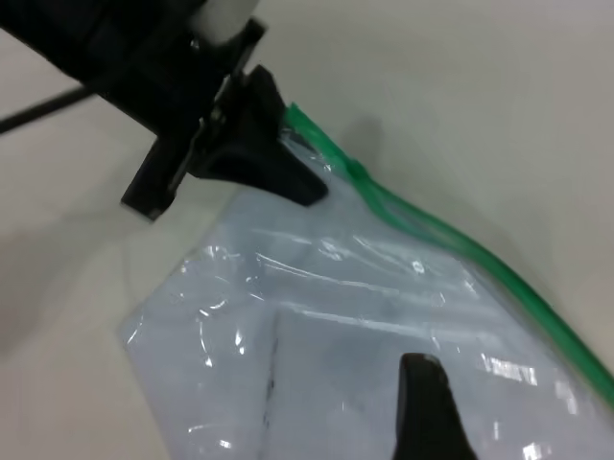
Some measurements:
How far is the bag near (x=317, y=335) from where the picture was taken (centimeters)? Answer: The camera is 34.5 centimeters from the bag near (x=317, y=335).
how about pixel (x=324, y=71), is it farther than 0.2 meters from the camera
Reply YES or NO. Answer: YES
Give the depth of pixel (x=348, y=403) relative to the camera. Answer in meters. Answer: Somewhere near 0.322 meters.
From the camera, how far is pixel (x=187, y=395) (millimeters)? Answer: About 361 millimeters.
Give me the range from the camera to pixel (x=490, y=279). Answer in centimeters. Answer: Roughly 32.7 centimeters from the viewpoint.
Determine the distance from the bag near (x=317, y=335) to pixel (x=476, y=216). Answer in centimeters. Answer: ~11.7 centimeters
